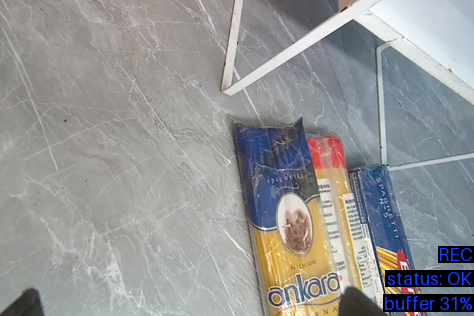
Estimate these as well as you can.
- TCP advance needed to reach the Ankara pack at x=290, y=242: 16cm.
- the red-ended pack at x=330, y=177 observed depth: 35cm.
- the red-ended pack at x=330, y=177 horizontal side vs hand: Right.
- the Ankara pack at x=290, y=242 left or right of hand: Right.
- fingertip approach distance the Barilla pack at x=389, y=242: 20cm.
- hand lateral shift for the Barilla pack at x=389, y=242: Right 23cm.
